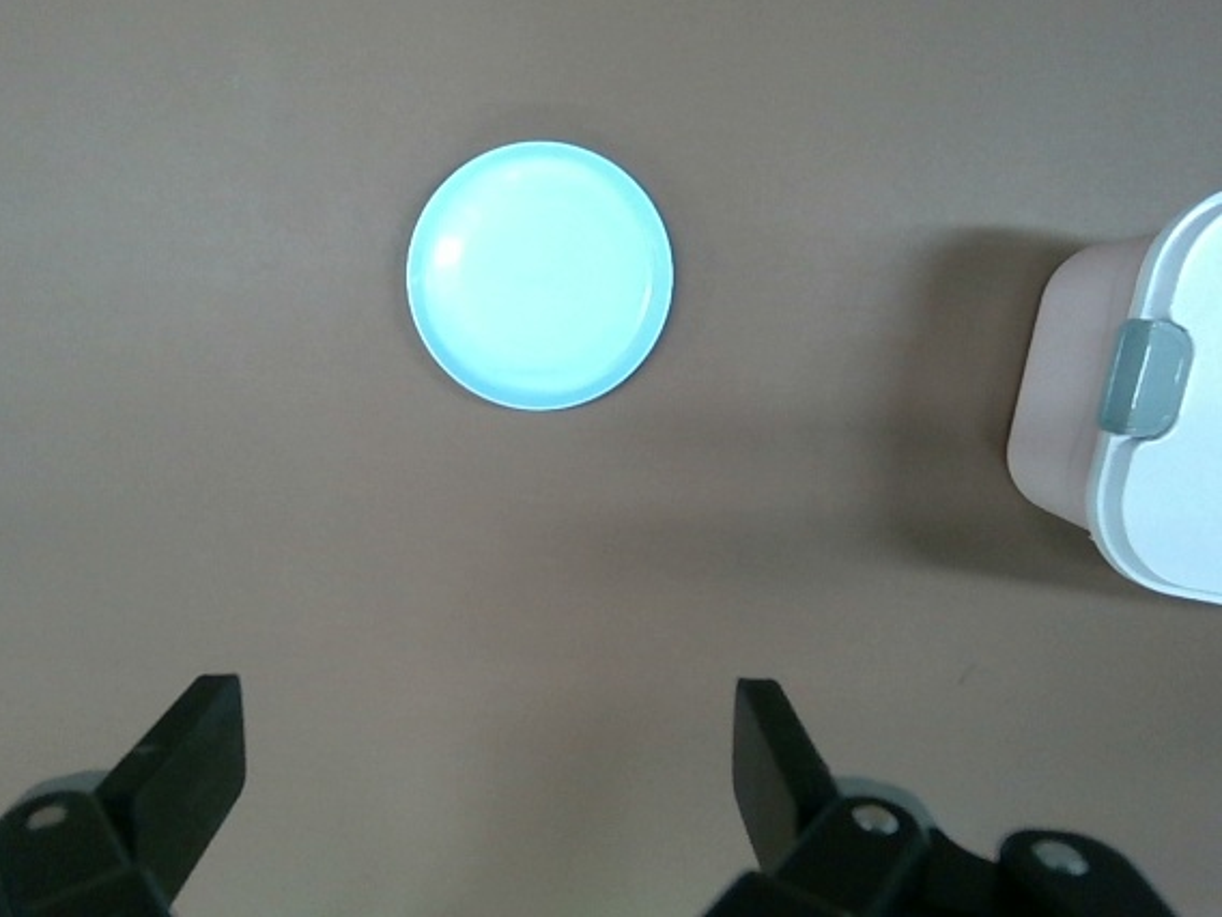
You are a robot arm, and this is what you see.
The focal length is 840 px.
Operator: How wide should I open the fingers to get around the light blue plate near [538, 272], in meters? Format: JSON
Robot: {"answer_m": 0.188}
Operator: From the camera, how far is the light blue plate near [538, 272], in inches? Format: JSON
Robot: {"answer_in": 23.4}
